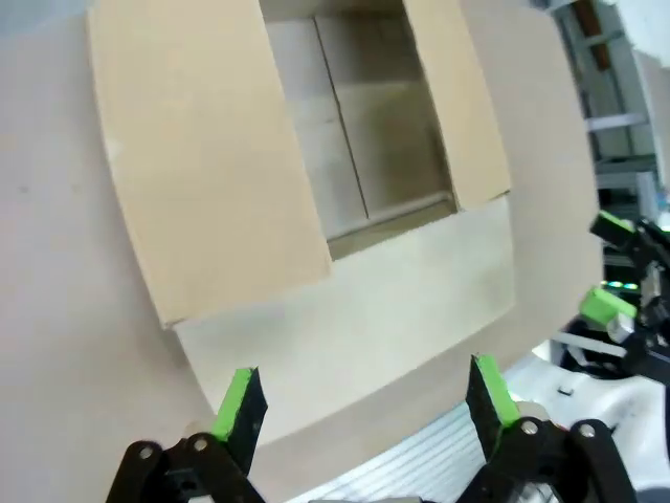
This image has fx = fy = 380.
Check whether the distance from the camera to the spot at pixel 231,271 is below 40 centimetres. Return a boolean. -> True
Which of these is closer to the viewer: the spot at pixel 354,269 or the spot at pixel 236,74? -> It looks like the spot at pixel 236,74 is nearer.
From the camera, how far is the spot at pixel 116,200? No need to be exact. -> 31 centimetres from the camera.
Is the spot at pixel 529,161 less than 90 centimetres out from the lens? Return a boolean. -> True
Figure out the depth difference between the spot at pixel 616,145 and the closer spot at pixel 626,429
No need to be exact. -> 149 centimetres, approximately.
